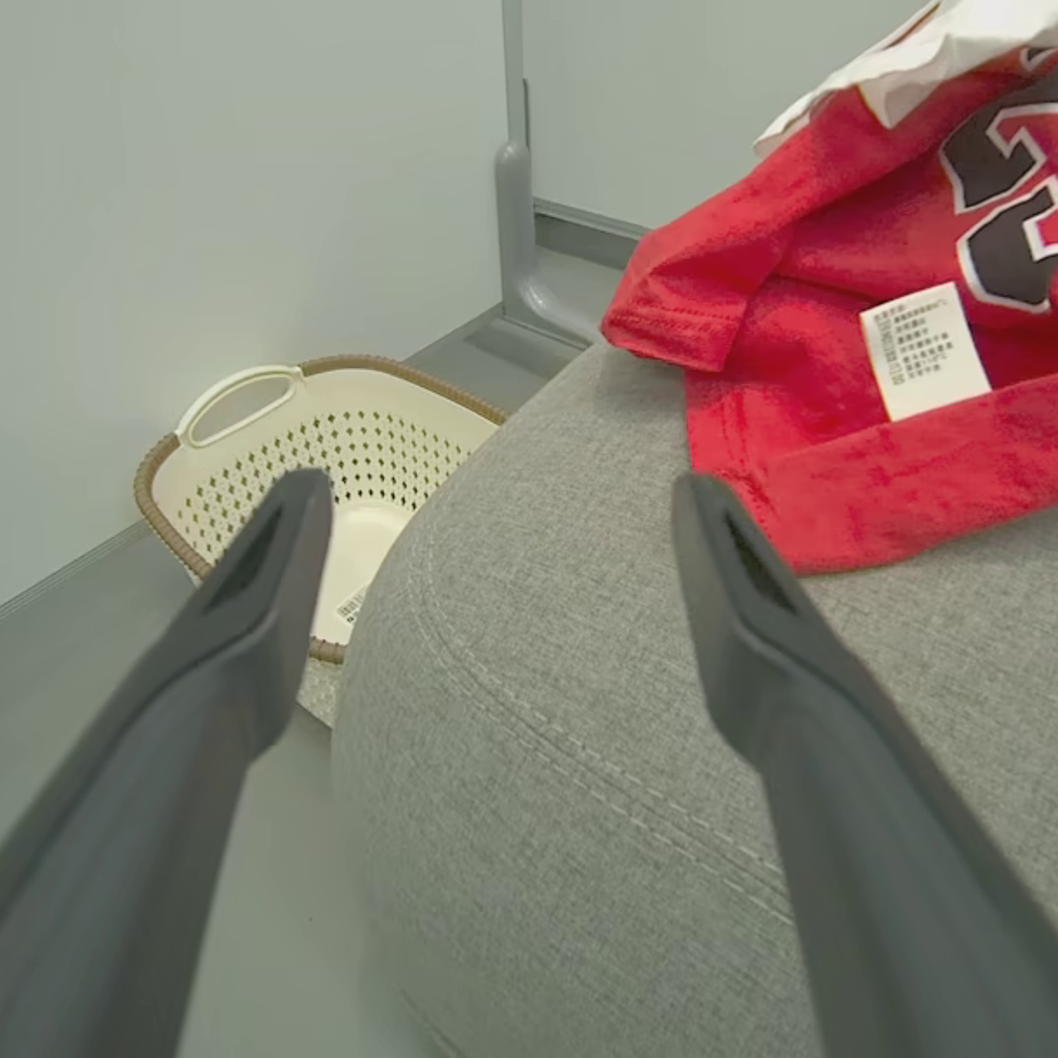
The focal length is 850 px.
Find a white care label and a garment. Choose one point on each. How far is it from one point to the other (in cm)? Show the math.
White care label: pixel (928, 365), depth: about 22.6 cm
Garment: pixel (982, 165), depth: about 24.4 cm
Difference across the image: about 6.6 cm
Depth difference = 24.4 - 22.6 = 1.8 cm
Straight-line distance = sqrt(difference across the image^2 + depth difference^2) = sqrt(6.6^2 + 1.8^2) = 6.8 cm
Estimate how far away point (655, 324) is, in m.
0.27
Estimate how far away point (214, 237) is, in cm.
62.0
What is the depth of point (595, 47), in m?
0.98
